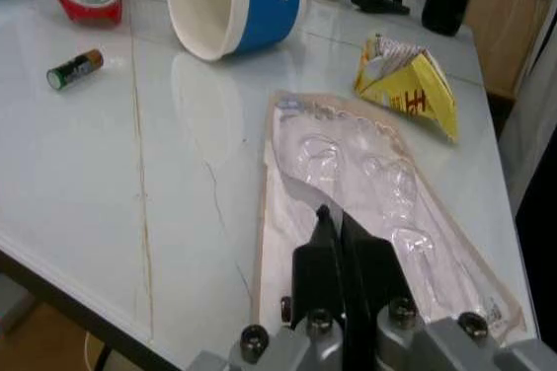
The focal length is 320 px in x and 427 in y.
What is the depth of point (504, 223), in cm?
20.3
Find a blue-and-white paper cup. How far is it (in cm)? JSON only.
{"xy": [236, 20], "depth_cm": 25.9}
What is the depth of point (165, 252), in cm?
13.9
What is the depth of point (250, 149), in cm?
20.3
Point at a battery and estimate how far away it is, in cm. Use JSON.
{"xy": [76, 69], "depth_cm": 21.6}
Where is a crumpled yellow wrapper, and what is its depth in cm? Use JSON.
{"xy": [408, 84], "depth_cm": 26.6}
